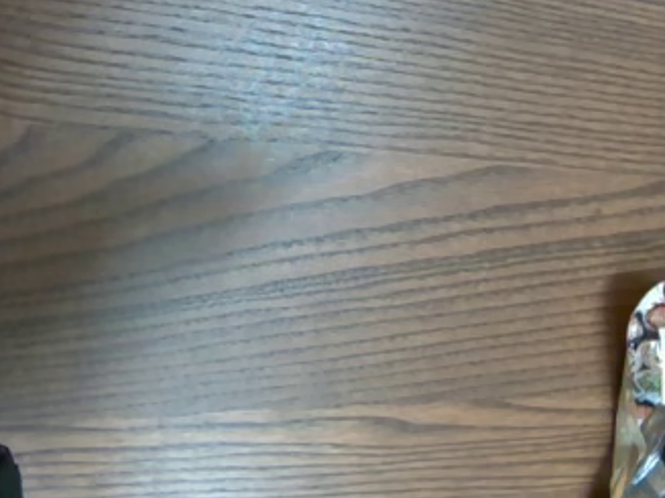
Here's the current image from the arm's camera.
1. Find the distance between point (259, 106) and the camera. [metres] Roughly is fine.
0.27 metres
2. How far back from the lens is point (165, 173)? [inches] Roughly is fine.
10 inches
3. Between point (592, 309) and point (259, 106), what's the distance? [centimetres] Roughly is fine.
20 centimetres
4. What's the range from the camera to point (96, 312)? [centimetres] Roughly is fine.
27 centimetres
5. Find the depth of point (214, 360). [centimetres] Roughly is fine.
29 centimetres
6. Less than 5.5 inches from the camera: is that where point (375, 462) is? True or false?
false
